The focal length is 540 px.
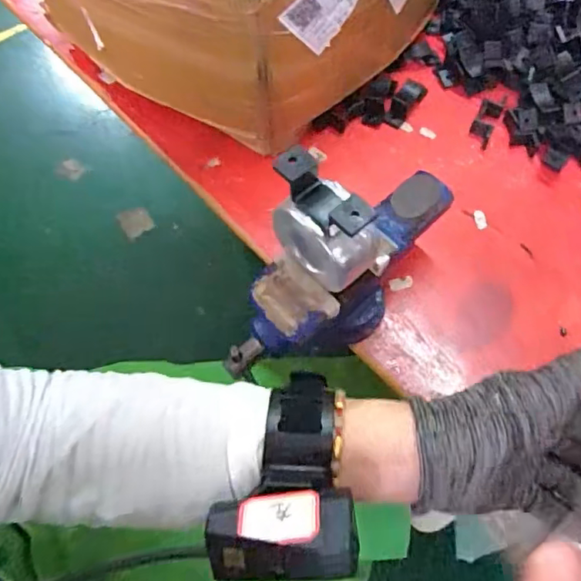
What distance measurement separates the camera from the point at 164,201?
1.60 m

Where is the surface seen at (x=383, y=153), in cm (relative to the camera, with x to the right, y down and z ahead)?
(9.2, -13.5, 50.3)

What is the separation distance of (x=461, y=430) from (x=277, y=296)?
13.3 centimetres

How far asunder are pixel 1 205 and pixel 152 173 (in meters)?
0.41

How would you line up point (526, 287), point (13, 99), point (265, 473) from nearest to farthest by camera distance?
point (265, 473) < point (526, 287) < point (13, 99)

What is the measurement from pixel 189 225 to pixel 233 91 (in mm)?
1207

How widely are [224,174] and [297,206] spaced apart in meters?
0.22

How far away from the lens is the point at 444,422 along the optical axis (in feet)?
0.93

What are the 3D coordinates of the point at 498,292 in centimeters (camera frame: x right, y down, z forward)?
(17.7, 0.0, 44.4)

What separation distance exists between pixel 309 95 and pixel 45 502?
0.34m

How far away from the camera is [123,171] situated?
1572 millimetres

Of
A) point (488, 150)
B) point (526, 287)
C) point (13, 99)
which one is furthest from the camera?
point (13, 99)

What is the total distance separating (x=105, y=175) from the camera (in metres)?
1.58

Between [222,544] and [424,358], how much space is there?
20.5cm

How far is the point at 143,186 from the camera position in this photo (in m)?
1.59

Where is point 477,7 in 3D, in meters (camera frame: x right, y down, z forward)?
(0.199, -0.302, 0.511)

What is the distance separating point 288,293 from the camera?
343 millimetres

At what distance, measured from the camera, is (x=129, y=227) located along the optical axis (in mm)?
1355

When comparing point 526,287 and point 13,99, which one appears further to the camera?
point 13,99

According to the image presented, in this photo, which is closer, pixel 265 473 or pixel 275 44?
pixel 265 473

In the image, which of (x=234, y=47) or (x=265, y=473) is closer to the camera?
(x=265, y=473)

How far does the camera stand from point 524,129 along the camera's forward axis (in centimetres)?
48.7

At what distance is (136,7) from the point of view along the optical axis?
408 mm
